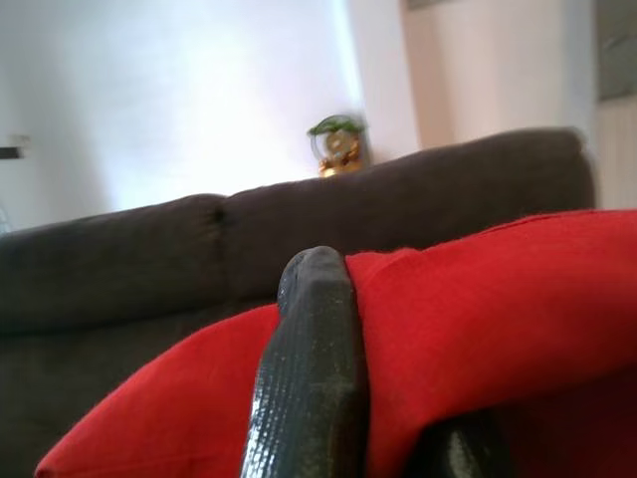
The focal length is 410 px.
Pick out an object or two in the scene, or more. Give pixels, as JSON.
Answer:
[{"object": "red fabric", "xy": [497, 289]}]

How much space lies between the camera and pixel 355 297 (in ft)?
0.21

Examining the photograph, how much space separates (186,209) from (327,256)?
72.1 centimetres

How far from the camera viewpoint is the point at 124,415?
0.07 meters

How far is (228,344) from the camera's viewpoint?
8.7 cm

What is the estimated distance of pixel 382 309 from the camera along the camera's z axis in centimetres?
6.0

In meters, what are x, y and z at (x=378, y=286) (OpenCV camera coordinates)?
(0.010, 0.008, 0.065)

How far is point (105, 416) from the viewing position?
7.5cm

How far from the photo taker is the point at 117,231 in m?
0.76

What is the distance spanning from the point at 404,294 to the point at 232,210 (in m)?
0.69

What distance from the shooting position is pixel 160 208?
0.77 metres

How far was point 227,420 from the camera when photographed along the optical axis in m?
0.07

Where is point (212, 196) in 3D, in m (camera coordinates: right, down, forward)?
(-0.205, -0.077, 0.784)

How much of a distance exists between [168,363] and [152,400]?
0.42 inches
